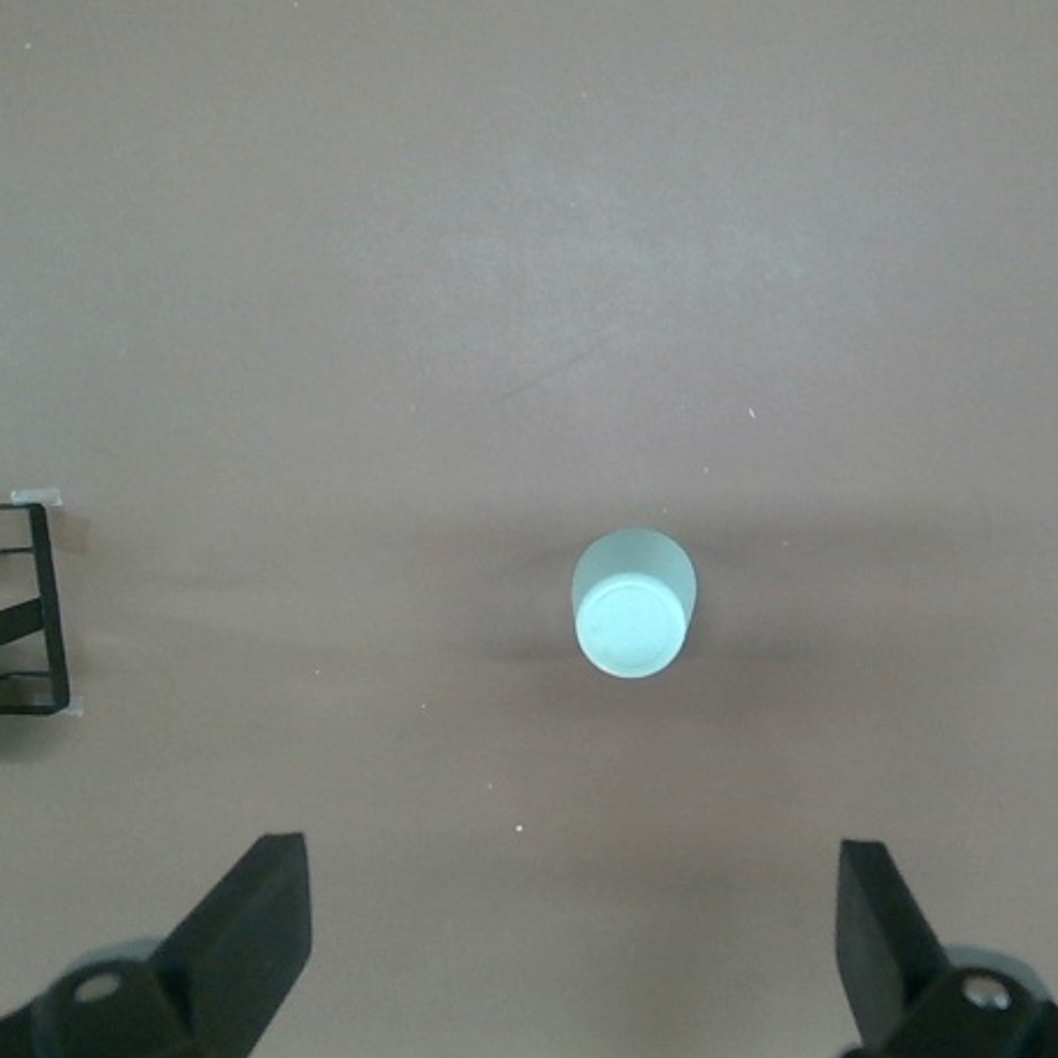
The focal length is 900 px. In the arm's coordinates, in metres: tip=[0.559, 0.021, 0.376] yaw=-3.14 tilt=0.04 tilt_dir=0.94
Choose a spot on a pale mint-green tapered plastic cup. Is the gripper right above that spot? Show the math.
Pale mint-green tapered plastic cup: pixel (632, 576)
Spot straight below the gripper: (628, 563)
Gap right in the picture ≈ 0.003 m
Gap up in the picture ≈ -0.004 m
Picture right, in the arm's axes = (cos(yaw), sin(yaw)) = (cos(-3.14), sin(-3.14)) = (-1.000, -0.002)
Picture up, in the arm's axes = (-sin(yaw), cos(yaw)) = (0.002, -1.000)
Move = gap right × picture right + gap up × picture up = 0.003 × (-1.000, -0.002) + (-0.004) × (0.002, -1.000) = (-0.003, 0.004) m
Goal = tip + move = (0.559, 0.021) + (-0.003, 0.004) = (0.556, 0.025) m
Distance to move = √((-0.003)² + 0.004²) = 0.005 m
Lined up (within 0.02 m)? 0.005 < 0.02, so yes
